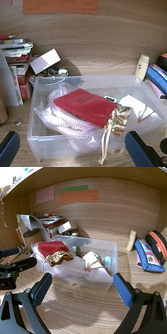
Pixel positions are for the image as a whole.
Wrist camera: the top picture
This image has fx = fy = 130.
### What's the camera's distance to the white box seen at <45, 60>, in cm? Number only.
30.5

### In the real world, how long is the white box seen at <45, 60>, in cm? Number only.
7.1

